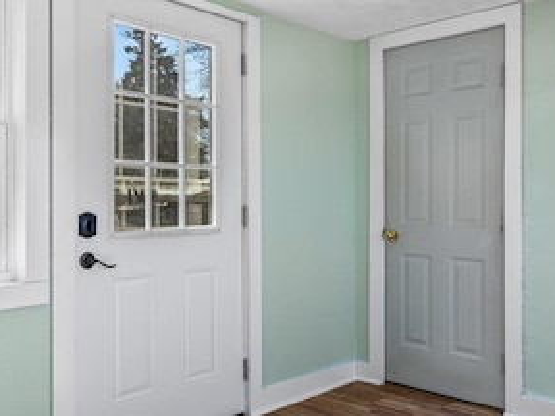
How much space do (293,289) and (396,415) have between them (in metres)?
0.94

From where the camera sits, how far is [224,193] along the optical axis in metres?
3.33

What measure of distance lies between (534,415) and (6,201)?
9.37 feet

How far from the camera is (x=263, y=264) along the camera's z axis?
3.49 meters

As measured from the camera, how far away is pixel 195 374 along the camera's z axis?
10.4ft

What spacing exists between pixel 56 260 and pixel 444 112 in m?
2.36

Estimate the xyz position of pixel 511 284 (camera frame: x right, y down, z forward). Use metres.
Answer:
(1.32, 0.43, 3.29)

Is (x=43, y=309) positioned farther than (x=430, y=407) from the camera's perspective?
No

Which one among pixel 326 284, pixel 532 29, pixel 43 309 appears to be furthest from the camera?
pixel 326 284

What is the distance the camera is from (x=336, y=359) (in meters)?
3.97

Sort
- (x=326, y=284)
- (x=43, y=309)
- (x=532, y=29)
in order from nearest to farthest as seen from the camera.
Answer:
(x=43, y=309) → (x=532, y=29) → (x=326, y=284)

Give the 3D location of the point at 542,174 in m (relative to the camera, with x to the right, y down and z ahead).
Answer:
(1.45, -0.18, 3.19)

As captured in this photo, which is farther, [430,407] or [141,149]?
[430,407]

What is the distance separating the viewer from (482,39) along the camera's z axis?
343 cm

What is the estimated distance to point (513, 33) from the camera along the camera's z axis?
326 centimetres

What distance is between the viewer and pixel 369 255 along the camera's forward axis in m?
4.01

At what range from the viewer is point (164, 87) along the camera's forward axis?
3041mm

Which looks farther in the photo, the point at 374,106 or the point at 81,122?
the point at 374,106

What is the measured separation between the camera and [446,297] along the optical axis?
3.63 meters

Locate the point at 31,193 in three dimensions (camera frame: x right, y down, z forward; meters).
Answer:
(-1.01, -0.06, 2.51)

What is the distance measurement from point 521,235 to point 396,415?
1233mm

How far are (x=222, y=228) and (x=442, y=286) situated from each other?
1416 millimetres

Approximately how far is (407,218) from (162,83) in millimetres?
1762
